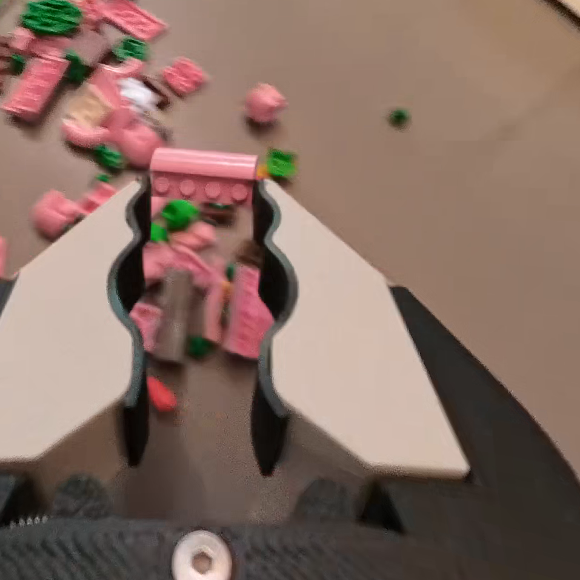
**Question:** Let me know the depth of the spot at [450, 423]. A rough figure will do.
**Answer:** 8cm

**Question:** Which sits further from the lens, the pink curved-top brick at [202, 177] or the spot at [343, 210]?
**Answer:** The spot at [343, 210]

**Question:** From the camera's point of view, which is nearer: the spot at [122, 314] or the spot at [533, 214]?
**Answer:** The spot at [122, 314]

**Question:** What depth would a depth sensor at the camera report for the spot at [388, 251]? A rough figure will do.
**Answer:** 21cm

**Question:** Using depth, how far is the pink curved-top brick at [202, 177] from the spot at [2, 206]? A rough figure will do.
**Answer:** 9cm

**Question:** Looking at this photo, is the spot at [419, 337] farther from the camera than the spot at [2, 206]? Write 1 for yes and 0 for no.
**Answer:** 0

